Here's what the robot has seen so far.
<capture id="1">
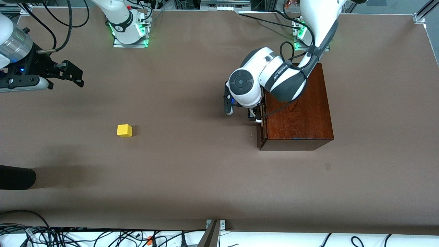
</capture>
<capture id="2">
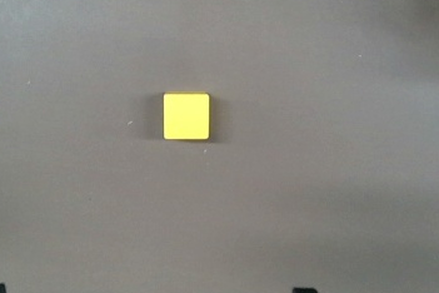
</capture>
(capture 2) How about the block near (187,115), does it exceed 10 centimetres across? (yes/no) No.
